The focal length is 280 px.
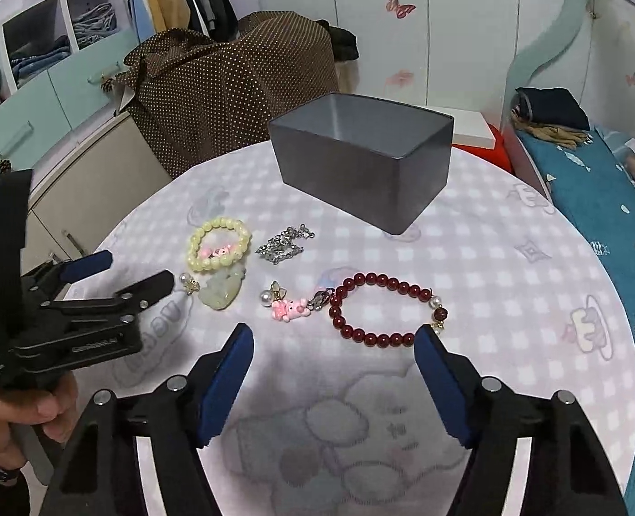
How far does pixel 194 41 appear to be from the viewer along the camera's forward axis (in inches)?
29.20

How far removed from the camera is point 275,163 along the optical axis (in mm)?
313

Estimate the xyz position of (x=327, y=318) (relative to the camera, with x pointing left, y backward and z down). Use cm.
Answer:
(-0.6, -17.7, 3.9)

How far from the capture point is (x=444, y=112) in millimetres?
1038

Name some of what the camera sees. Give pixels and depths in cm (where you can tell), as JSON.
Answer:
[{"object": "bed", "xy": [606, 187]}, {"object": "grey box", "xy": [364, 160], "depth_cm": 18.1}, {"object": "red bead bracelet", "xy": [385, 308]}, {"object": "brown dotted cover", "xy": [228, 82], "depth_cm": 52.7}, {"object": "pink charm", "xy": [288, 308], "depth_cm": 17.9}, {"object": "silver chain", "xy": [286, 241]}]

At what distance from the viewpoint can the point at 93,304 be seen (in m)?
0.118

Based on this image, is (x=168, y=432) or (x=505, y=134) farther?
(x=505, y=134)

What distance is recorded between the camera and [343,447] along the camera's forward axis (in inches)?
4.86

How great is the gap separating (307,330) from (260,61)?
65.3cm

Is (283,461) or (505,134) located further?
(505,134)

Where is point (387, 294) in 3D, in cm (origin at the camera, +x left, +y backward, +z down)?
(-4.6, -18.0, 2.4)

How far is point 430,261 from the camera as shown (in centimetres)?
19.0

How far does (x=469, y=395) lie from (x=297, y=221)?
20.0 centimetres

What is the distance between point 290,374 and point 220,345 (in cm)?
5.4

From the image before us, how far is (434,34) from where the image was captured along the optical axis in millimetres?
829

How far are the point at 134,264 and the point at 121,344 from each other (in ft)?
0.524

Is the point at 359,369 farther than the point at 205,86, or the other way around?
the point at 205,86

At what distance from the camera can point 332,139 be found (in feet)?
0.622
